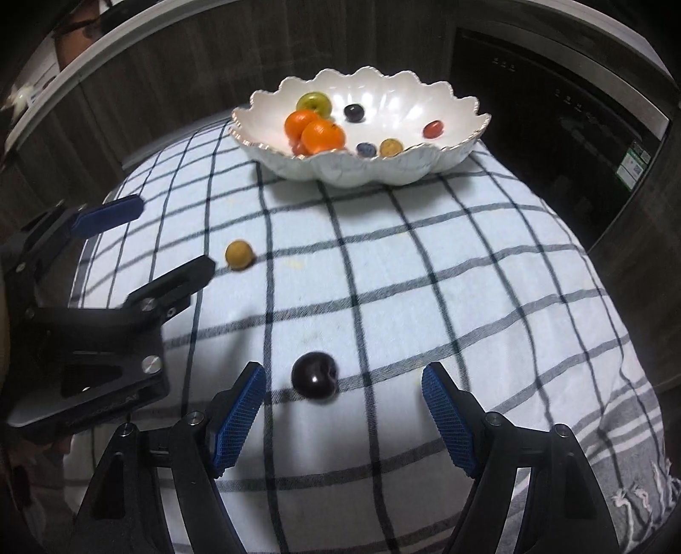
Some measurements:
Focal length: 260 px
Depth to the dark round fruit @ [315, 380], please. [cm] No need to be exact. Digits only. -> 14
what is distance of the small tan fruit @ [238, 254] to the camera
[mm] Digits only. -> 190
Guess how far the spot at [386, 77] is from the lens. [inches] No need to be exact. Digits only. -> 11
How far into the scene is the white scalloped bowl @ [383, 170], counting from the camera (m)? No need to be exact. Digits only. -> 0.18
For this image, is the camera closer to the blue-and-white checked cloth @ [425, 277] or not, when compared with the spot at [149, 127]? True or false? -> True
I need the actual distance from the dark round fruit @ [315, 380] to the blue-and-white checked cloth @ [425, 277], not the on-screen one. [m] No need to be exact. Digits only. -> 0.11
